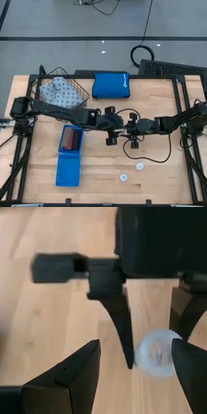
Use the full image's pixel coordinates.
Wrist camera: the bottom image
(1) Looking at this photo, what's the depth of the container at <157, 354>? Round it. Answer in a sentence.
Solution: The camera's distance to the container at <157, 354> comes out to 14 cm.
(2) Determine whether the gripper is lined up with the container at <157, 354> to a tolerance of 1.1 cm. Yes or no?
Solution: No.
